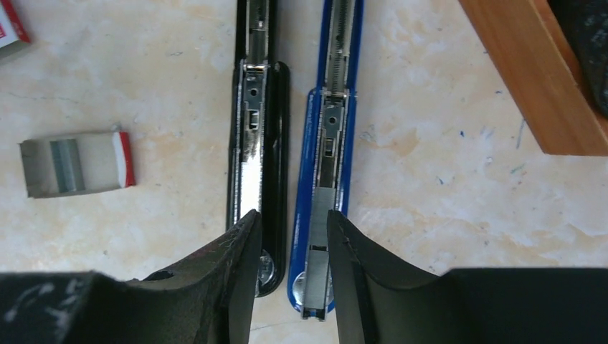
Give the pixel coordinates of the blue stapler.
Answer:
(331, 143)

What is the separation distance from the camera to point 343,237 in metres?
0.10

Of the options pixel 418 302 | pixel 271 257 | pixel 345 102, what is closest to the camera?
pixel 418 302

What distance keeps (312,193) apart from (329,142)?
32 mm

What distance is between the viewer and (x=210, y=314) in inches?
2.43

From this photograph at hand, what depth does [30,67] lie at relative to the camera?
0.21 meters

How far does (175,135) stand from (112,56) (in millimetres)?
67

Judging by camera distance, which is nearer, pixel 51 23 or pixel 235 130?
pixel 235 130

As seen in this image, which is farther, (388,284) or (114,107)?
(114,107)

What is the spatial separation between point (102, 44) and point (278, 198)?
0.521ft

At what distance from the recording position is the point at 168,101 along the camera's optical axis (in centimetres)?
20.9

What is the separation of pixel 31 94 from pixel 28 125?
0.02 m

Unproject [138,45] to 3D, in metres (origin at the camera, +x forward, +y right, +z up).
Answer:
(0.206, -0.111, 0.086)

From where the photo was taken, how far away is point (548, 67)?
0.16 meters

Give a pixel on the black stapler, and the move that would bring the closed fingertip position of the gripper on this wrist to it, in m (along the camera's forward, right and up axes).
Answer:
(254, 143), offset (0.030, -0.025, 0.038)

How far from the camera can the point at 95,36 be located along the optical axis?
207 mm

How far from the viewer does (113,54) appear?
0.680 ft

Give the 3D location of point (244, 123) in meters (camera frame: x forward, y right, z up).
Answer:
(0.180, -0.034, 0.029)

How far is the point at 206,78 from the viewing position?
20.7 centimetres
